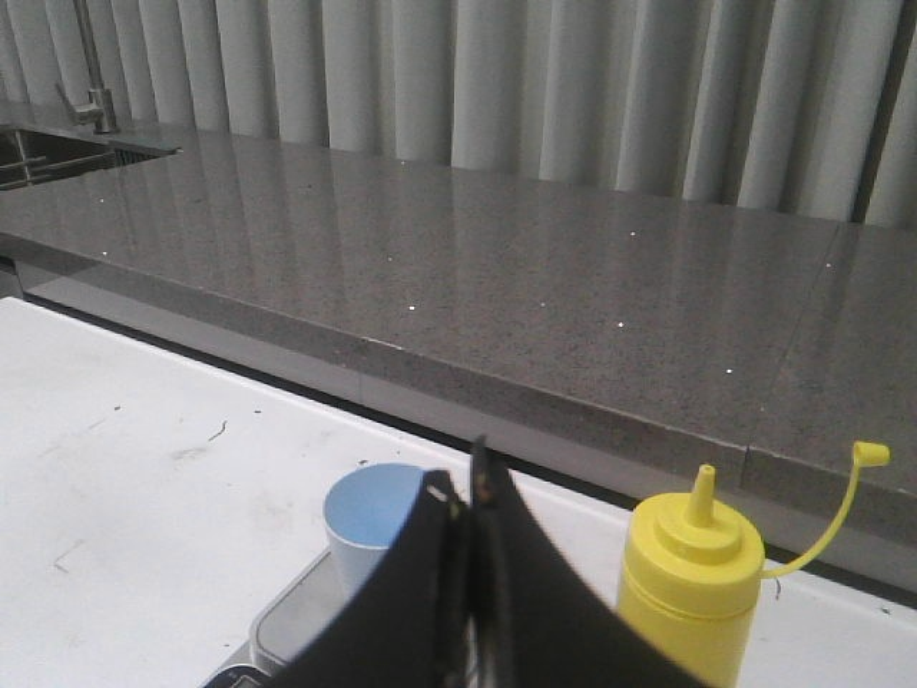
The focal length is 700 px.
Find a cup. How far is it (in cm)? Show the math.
Pixel: (367, 505)
Edges: (332, 561), (395, 463)
Span in the image = √((395 - 332)² + (561 - 463)²) = 117 px
Real span ≈ 6.9 cm
Depth = focal length × real span / span in the image = 700 × 6.9 / 117 = 41.3 cm
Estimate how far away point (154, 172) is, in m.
1.23
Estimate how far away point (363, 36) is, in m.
1.34
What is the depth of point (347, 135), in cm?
142.5
